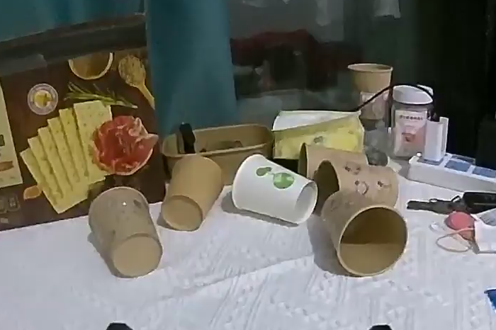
[INFO] closer to viewer the printed brown cup @ (120, 219) vs the plain brown paper cup @ (198, 181): The printed brown cup.
[INFO] grip width for the plain brown paper cup @ (198, 181): 6 centimeters.
[INFO] true distance the plain brown paper cup @ (198, 181) to the printed brown cup @ (120, 219): 13 centimeters.
